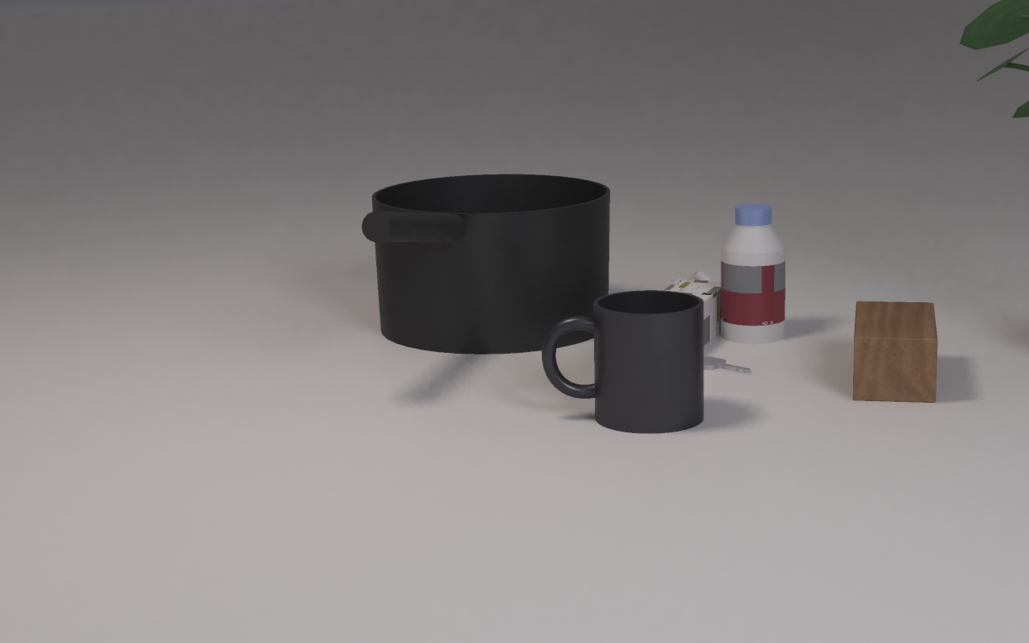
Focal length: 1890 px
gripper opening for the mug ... 0.11 m
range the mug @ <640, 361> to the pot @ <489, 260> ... 0.25 m
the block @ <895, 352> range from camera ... 1.35 m
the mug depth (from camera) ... 1.28 m
